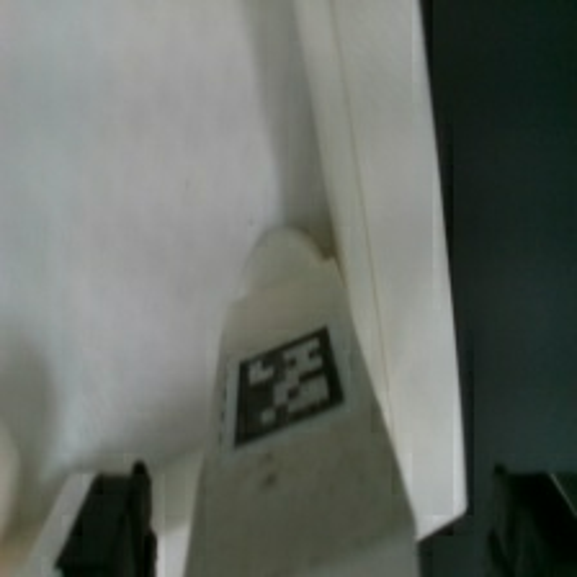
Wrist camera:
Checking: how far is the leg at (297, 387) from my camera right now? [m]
0.082

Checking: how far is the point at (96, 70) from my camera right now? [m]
0.121

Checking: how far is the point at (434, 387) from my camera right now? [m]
0.118

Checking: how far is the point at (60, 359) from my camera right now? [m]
0.136

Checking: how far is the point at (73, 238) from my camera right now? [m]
0.130

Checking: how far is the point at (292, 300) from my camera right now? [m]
0.100

